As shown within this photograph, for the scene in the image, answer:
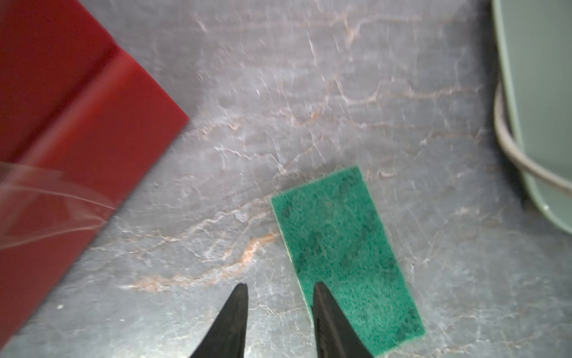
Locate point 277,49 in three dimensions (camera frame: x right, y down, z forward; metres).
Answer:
(-0.002, -0.109, 0.181)

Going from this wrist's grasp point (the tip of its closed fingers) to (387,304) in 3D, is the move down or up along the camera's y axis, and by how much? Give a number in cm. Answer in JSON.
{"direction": "down", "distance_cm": 2.7}

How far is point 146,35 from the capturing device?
18.1 cm

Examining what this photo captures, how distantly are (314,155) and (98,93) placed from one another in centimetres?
13.9

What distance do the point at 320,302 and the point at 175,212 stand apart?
0.128 m

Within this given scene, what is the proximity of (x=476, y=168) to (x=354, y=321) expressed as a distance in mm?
155

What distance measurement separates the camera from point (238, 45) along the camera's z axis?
18.1 centimetres

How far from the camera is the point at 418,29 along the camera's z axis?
18.7 cm

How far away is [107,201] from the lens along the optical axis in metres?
0.142

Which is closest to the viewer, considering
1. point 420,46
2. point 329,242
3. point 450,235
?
point 329,242

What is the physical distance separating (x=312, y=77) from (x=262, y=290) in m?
0.171

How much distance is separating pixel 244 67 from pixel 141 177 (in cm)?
12.2

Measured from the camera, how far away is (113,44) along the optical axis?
0.095m

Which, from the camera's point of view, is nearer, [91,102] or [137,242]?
[91,102]

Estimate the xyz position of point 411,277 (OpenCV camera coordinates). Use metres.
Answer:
(0.102, 0.072, 0.155)

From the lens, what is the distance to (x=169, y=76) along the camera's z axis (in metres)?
0.175

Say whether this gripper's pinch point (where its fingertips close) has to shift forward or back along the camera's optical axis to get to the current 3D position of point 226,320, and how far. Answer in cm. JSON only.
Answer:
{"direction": "back", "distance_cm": 2.5}

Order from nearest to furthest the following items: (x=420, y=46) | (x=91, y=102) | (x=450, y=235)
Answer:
(x=91, y=102)
(x=450, y=235)
(x=420, y=46)

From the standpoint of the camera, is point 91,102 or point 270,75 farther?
point 270,75

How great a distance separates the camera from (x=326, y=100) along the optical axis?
6.90 inches

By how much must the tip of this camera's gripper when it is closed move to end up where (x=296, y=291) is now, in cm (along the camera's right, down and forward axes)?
(1.1, 3.0, 5.7)

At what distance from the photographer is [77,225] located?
5.20 inches

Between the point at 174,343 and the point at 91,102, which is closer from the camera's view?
the point at 91,102

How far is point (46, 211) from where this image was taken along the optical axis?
0.107 meters

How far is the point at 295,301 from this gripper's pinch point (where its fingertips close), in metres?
0.068

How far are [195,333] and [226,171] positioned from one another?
115 mm

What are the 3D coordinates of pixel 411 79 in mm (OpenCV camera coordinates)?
(118, -83, 179)
